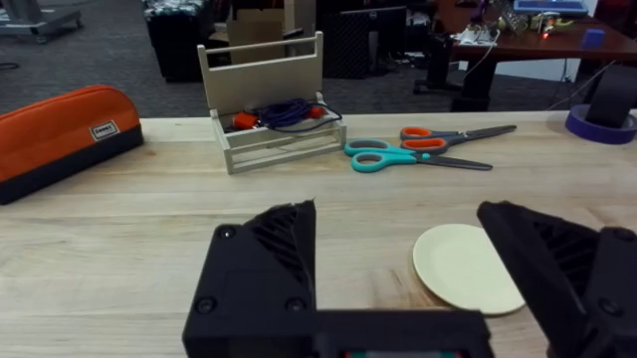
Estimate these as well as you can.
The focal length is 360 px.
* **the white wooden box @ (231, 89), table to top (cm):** 11.0
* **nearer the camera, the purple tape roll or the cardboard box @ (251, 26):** purple tape roll
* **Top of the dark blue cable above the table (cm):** 5.4
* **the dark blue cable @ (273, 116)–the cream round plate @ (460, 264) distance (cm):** 33.1
